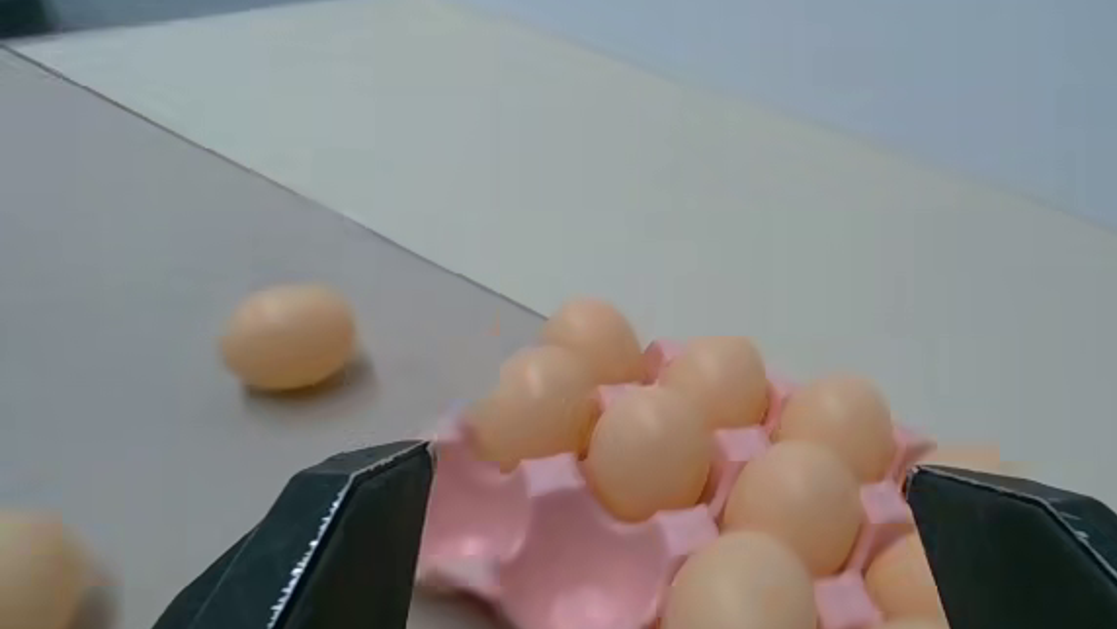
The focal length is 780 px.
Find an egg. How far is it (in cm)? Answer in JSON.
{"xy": [739, 606], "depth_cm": 18.8}
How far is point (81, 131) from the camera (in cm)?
49.9
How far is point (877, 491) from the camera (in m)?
0.236
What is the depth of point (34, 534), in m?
0.196
